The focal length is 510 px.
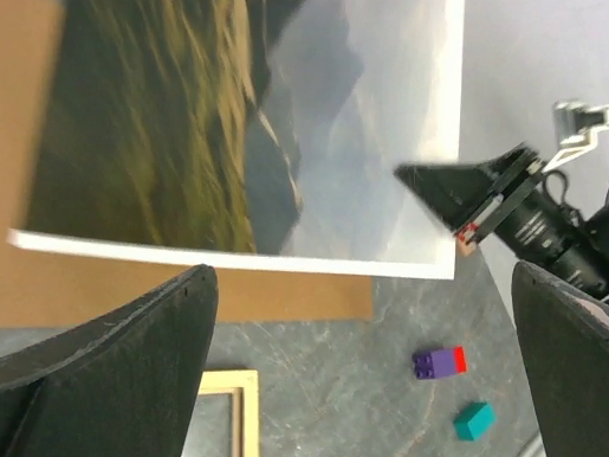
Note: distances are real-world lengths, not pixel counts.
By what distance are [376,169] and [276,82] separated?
128mm

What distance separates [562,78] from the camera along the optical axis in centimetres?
61.8

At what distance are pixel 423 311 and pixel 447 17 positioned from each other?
36.3cm

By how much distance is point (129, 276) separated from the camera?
1.576ft

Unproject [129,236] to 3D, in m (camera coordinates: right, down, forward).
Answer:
(-0.151, 0.006, 0.469)

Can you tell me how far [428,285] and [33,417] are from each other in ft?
2.097

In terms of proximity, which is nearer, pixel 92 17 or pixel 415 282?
pixel 92 17

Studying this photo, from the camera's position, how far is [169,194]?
481mm

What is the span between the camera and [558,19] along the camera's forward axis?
23.61 inches

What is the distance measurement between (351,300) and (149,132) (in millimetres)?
286

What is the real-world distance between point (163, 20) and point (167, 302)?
17.88 inches

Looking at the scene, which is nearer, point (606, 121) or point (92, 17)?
point (606, 121)

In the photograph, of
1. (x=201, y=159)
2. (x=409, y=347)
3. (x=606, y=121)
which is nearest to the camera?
(x=606, y=121)

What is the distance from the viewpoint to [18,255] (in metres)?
0.442

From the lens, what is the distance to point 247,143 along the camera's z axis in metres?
0.495

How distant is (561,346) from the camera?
10.6 centimetres

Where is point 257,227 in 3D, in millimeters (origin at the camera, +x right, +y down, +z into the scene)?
(-43, -1, 493)

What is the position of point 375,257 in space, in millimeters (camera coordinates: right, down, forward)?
(70, 28, 490)

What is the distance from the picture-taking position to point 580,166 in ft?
2.069

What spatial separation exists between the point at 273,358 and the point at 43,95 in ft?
1.072

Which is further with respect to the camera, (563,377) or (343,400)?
(343,400)

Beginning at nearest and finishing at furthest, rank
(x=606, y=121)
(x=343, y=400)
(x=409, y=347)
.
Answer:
1. (x=606, y=121)
2. (x=343, y=400)
3. (x=409, y=347)

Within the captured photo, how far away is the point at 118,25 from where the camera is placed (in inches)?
19.79
